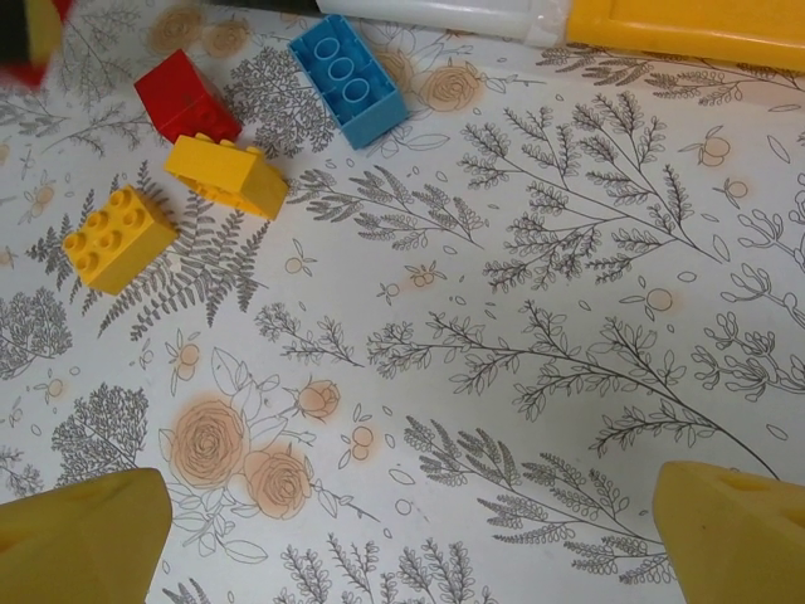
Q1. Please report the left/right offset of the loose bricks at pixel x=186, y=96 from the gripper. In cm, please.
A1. left 10.8 centimeters

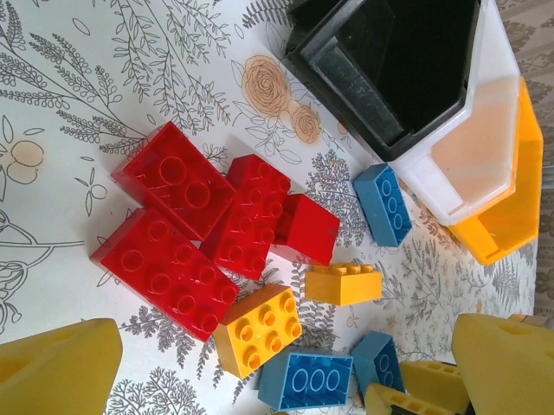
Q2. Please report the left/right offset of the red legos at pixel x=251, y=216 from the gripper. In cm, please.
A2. left 1.8 centimeters

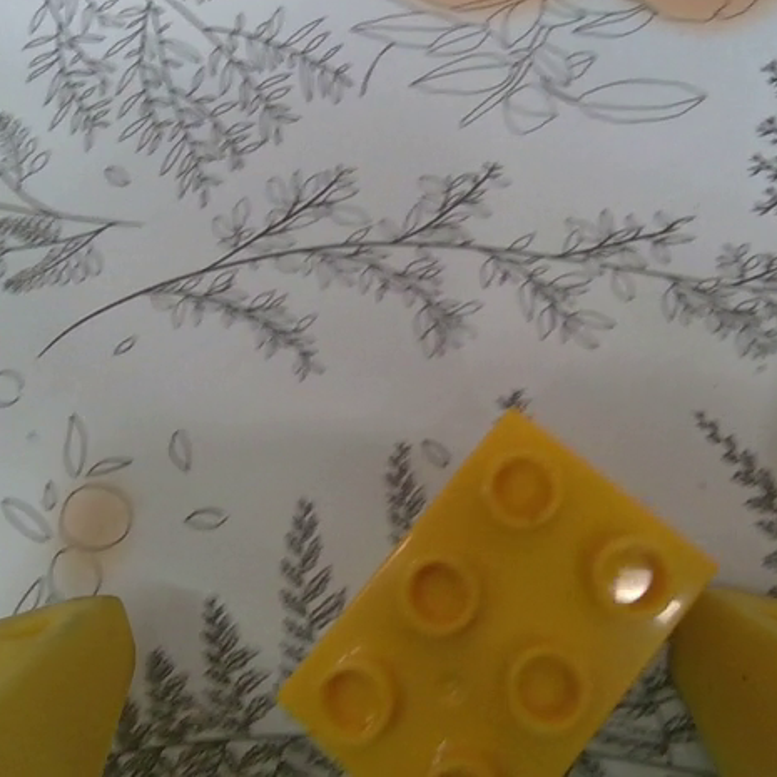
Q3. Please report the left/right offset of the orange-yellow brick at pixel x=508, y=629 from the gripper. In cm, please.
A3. right 1.1 centimeters

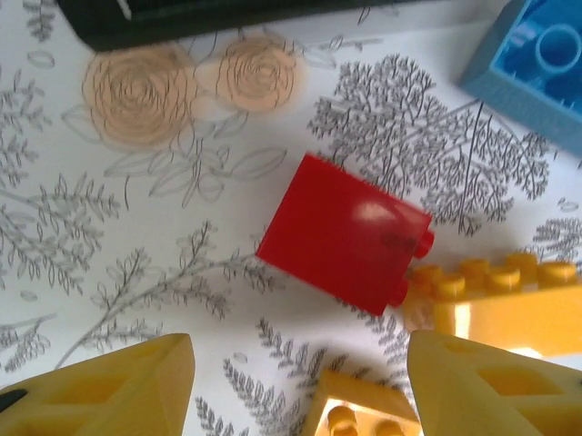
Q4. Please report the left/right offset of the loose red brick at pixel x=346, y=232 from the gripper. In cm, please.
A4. right 1.2 centimeters

